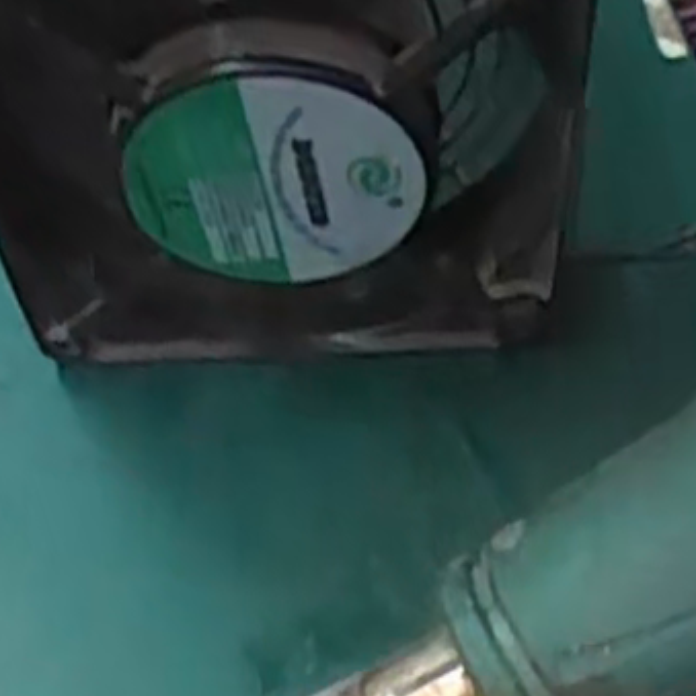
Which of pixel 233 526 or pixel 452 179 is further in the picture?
pixel 452 179

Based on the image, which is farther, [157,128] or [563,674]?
[157,128]

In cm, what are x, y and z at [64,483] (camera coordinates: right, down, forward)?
(-6.3, 3.1, 31.5)

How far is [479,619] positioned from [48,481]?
0.556 ft

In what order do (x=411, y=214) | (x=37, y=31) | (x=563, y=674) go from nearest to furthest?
(x=563, y=674) → (x=37, y=31) → (x=411, y=214)

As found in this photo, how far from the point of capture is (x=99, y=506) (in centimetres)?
31.0

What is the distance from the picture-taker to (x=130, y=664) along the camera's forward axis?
288 mm

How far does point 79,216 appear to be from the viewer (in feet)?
1.009

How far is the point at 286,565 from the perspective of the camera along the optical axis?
30.2 centimetres

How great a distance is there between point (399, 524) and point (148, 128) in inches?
3.96

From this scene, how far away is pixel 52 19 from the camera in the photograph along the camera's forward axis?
0.248 metres

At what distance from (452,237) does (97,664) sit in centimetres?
12.7

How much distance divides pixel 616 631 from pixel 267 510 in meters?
0.159

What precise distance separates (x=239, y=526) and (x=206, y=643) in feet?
0.097

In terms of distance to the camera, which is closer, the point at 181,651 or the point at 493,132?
the point at 181,651

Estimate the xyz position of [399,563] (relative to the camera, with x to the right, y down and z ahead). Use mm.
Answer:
(11, 47, 299)

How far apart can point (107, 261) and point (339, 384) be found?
0.195 feet

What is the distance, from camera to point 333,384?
329 mm

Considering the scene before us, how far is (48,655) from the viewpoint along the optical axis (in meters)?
0.289

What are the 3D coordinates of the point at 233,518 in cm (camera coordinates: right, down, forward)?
(-2.6, 3.8, 31.1)

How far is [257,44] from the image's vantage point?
0.256m

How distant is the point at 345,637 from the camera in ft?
0.943

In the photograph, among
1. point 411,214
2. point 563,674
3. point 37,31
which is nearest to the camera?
point 563,674
